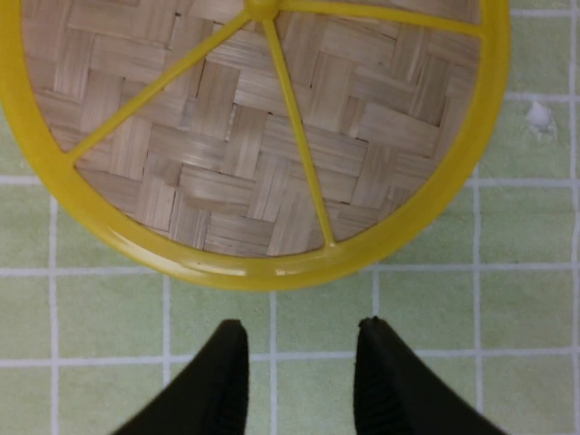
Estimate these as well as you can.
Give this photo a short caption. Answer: Woven disc with yellow rim on green tiles
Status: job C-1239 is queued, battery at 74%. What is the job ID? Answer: The job ID is C-1239.
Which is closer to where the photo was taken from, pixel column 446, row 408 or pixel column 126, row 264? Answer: pixel column 446, row 408
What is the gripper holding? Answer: Nothing
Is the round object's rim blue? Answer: No, the rim is yellow.
